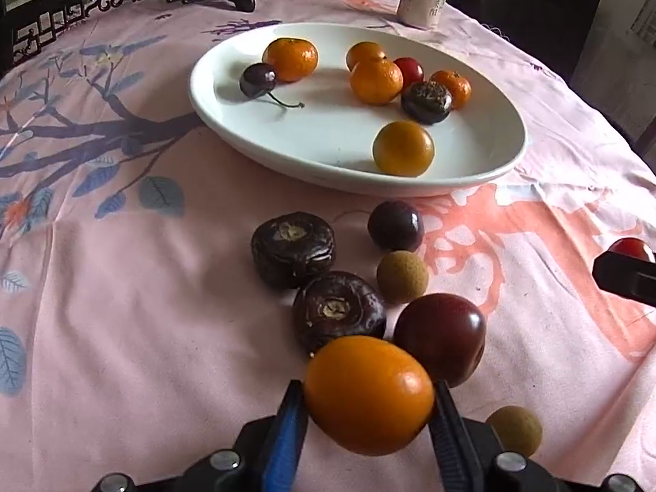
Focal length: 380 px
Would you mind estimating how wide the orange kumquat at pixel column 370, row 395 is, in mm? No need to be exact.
39
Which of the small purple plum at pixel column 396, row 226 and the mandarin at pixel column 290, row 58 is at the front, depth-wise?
small purple plum
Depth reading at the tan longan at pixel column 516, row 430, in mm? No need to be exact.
139
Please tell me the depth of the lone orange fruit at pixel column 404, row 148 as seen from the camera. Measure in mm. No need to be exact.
201
